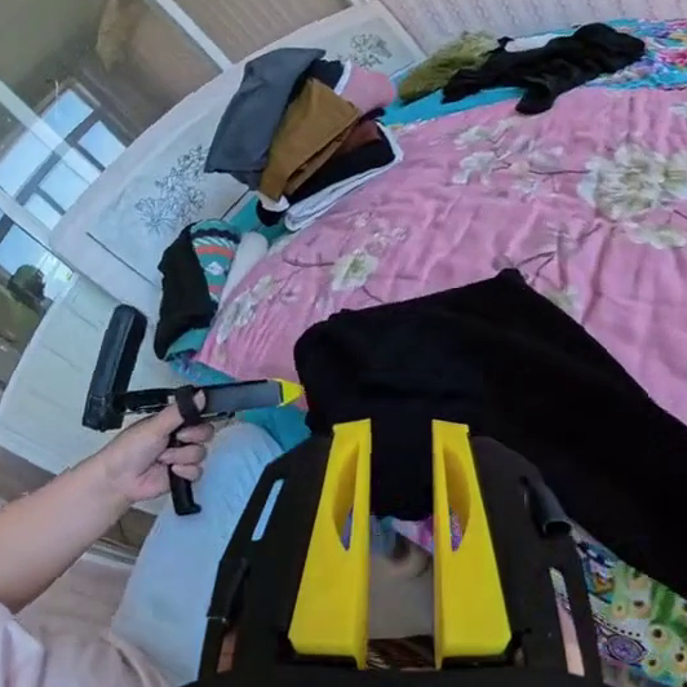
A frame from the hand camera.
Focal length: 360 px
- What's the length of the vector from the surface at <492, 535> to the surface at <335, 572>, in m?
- 0.035 m
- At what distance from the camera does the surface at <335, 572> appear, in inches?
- 2.5 in
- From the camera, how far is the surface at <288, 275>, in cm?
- 73.6 cm
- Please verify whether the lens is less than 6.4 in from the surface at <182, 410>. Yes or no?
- No
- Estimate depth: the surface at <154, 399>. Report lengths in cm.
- 32.8 cm
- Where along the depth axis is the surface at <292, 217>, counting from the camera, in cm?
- 88.2 cm
